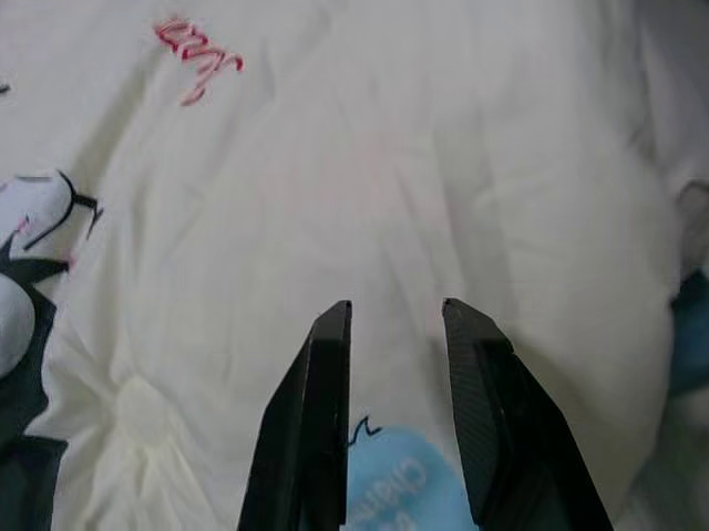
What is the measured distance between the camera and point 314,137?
18.6 cm

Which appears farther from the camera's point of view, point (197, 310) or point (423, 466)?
point (197, 310)

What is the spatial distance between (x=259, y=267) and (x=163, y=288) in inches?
2.16

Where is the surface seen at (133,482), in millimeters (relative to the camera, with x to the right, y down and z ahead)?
(-94, 94, 191)

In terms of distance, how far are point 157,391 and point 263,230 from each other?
0.084 metres

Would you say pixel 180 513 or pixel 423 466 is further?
pixel 180 513

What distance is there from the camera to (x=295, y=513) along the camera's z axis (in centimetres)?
6.3

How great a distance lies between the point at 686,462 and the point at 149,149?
10.42 inches

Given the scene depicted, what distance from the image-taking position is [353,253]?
0.154 m

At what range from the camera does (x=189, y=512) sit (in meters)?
0.178

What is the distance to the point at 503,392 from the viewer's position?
0.077 m

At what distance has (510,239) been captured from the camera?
138mm

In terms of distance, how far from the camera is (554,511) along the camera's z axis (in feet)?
0.209

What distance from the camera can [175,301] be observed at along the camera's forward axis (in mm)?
193

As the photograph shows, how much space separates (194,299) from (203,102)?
11.2 cm

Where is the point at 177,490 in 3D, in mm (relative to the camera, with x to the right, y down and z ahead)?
(-71, 93, 182)

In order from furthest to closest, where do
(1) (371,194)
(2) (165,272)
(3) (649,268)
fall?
(2) (165,272) → (1) (371,194) → (3) (649,268)

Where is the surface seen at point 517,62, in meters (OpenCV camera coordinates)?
(0.053, -0.065, 0.145)

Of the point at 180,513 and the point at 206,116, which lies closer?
the point at 180,513

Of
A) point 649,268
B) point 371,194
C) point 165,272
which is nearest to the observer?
point 649,268

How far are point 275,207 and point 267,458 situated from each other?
12.6 cm

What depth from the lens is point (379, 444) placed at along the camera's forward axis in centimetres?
14.3

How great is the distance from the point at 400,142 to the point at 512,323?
76 mm
